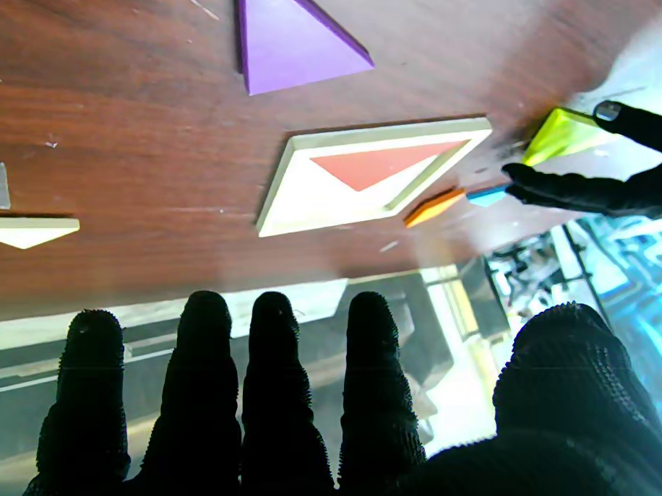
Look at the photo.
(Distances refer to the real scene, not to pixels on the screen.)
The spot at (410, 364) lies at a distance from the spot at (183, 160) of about 0.846 meters.
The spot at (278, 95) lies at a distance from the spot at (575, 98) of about 0.255 meters.
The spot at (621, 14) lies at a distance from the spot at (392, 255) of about 0.544 meters.
